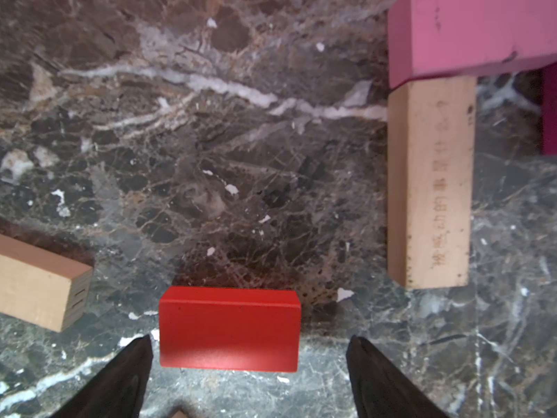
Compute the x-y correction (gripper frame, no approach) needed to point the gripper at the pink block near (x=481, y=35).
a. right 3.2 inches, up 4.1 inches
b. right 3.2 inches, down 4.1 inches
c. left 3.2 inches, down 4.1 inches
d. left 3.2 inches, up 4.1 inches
a
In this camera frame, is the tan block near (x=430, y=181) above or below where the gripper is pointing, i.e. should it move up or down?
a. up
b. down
a
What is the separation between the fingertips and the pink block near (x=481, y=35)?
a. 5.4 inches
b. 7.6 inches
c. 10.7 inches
a
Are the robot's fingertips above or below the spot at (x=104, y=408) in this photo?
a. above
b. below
a
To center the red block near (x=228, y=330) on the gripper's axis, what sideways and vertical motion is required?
left 0.3 inches, up 0.3 inches
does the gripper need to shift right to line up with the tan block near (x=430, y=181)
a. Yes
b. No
a
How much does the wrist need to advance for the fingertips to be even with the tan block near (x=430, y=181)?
1.0 inches
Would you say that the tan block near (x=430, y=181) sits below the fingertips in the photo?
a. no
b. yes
a
